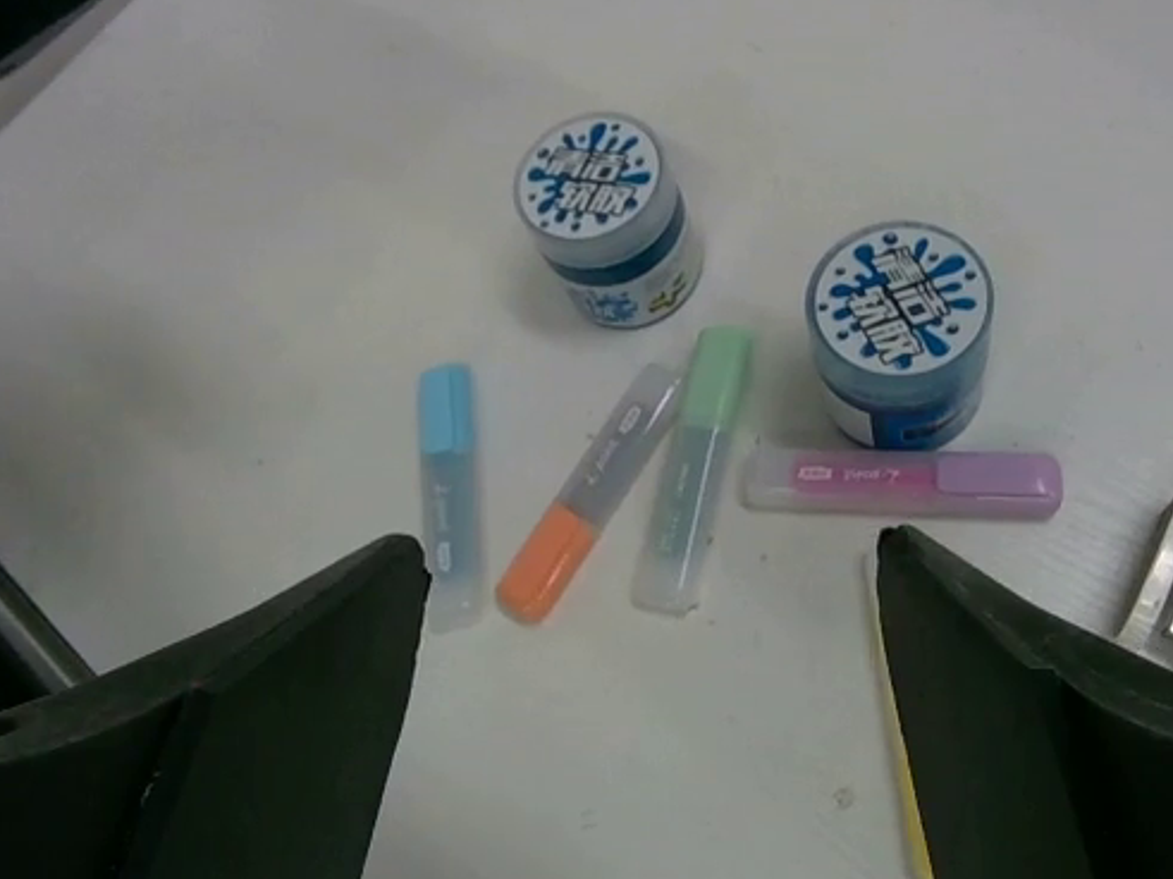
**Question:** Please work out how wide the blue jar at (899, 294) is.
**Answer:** About 58 mm

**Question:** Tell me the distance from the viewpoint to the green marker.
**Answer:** About 370 mm

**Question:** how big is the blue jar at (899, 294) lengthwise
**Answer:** About 82 mm

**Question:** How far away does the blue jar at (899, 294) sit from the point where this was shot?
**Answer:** About 323 mm

